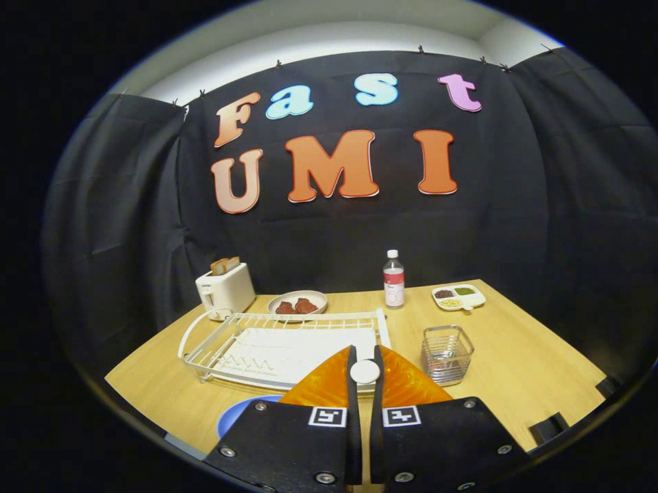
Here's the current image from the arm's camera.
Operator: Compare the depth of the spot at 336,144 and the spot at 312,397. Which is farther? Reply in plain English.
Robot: Of the spot at 336,144 and the spot at 312,397, the one sitting further away is the spot at 336,144.
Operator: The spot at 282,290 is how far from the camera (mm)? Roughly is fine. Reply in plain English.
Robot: The range from the camera to the spot at 282,290 is 956 mm.
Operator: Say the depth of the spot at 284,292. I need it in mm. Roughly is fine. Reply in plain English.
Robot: The range from the camera to the spot at 284,292 is 955 mm.
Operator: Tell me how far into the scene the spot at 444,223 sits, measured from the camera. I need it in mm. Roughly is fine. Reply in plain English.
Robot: The spot at 444,223 lies at roughly 750 mm from the camera.
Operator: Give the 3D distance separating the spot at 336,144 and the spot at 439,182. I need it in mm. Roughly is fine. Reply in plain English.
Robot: Going straight from the spot at 336,144 to the spot at 439,182 covers 421 mm.
